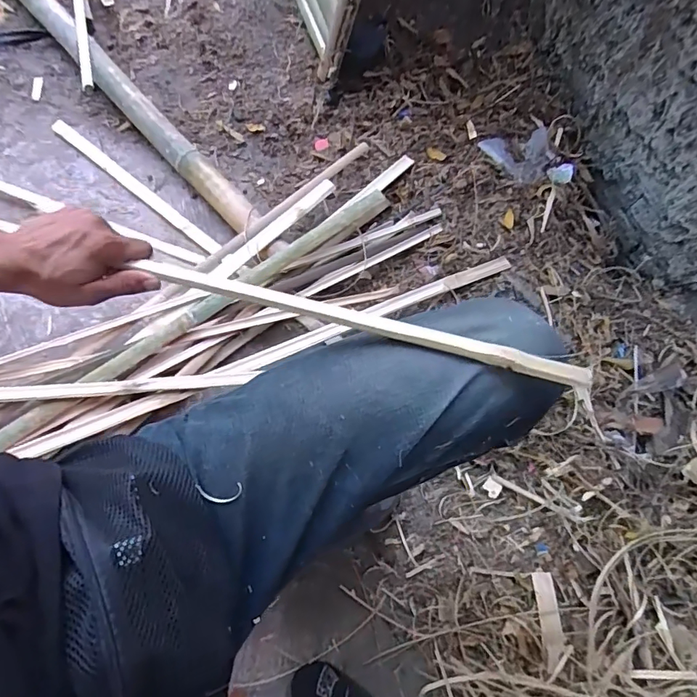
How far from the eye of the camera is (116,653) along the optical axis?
0.291 metres

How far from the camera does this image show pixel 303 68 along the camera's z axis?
43.98 inches

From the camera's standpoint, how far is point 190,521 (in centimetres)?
38.1

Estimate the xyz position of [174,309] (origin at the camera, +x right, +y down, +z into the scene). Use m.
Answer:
(-0.304, -0.068, 0.825)

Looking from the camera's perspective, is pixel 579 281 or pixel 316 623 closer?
pixel 316 623

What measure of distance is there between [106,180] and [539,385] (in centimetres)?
101.4

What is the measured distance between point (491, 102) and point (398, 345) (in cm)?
88.1

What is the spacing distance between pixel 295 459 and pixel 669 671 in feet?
2.091

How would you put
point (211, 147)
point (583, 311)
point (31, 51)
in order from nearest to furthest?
1. point (583, 311)
2. point (211, 147)
3. point (31, 51)

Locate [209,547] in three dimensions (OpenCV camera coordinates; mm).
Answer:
(-113, 162, 384)

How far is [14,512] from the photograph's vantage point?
33.6cm

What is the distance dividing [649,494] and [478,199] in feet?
1.975

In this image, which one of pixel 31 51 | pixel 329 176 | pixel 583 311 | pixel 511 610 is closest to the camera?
pixel 511 610

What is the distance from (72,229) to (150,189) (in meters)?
0.658

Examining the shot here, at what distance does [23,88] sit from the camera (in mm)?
1136

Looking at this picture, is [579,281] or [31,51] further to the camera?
[31,51]

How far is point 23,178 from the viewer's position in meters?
1.028

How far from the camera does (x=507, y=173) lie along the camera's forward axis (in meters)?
0.946

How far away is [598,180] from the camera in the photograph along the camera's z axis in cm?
101.4

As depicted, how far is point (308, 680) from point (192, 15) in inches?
58.11

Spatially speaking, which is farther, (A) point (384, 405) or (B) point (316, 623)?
(B) point (316, 623)

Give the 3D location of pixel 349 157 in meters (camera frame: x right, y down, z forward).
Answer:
(0.002, -0.400, 0.985)

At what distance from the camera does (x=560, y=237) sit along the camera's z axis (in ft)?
3.008
